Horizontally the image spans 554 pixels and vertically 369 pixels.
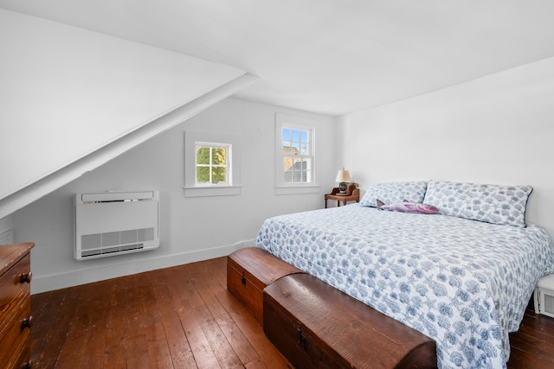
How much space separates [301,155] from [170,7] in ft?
9.61

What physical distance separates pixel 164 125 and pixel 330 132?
10.2ft

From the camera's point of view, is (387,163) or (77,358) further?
(387,163)

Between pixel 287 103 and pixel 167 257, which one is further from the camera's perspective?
pixel 287 103

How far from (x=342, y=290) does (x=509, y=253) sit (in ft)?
3.50

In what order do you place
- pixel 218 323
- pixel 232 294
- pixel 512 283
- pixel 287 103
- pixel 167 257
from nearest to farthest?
pixel 512 283
pixel 218 323
pixel 232 294
pixel 167 257
pixel 287 103

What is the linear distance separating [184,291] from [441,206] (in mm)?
2872

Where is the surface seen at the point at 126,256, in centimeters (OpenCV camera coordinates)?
(-172, 82, 281)

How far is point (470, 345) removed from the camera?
1167 millimetres

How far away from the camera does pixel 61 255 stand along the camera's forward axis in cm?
249

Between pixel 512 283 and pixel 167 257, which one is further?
pixel 167 257

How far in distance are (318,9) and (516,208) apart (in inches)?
96.6

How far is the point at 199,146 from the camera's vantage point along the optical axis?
330 centimetres

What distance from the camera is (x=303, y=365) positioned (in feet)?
4.53

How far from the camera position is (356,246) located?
1715 millimetres

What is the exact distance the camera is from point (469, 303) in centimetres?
118

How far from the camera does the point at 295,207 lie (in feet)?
13.5

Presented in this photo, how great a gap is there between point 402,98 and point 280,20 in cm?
250

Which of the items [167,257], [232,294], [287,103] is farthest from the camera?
[287,103]

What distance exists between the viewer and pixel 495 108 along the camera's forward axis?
8.79 ft

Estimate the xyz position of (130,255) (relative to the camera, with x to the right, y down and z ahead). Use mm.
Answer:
(-1692, 818, 2834)

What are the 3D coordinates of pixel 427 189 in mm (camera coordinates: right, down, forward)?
(1874, 65, 3066)

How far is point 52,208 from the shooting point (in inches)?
96.1
